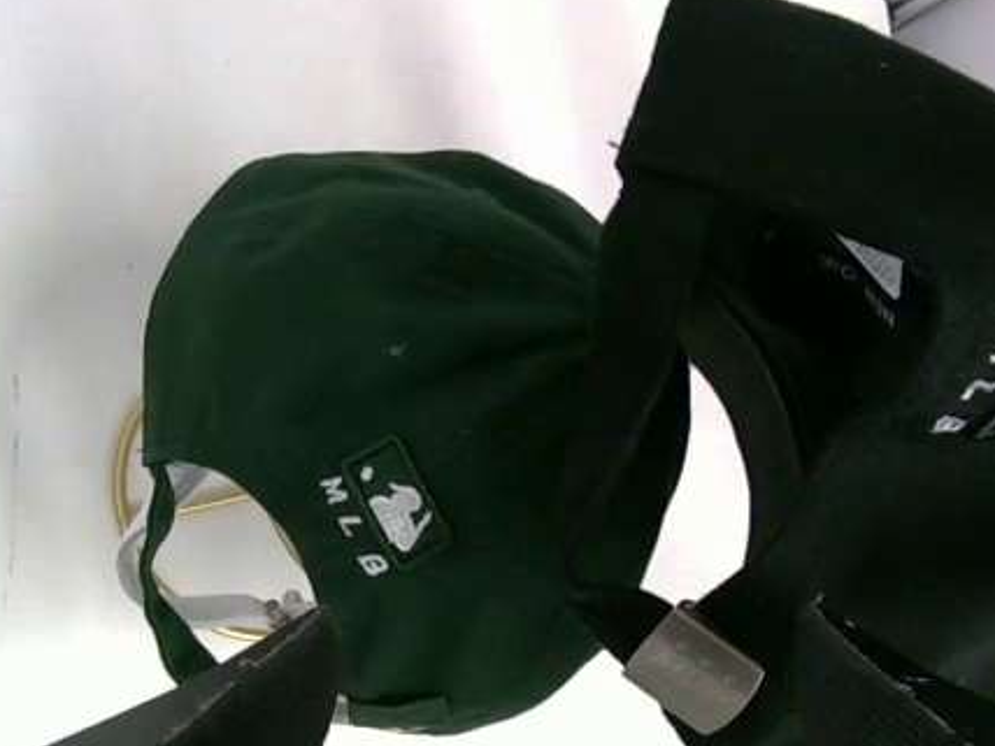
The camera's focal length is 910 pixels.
Gripper aimed at the dark green fabric cap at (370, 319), within 2.2 cm?
a. No b. Yes
a

Along the approach vector, what's the offset from the TCP to the dark green fabric cap?
a. 15.8 cm b. 39.9 cm c. 25.1 cm d. 10.0 cm
d

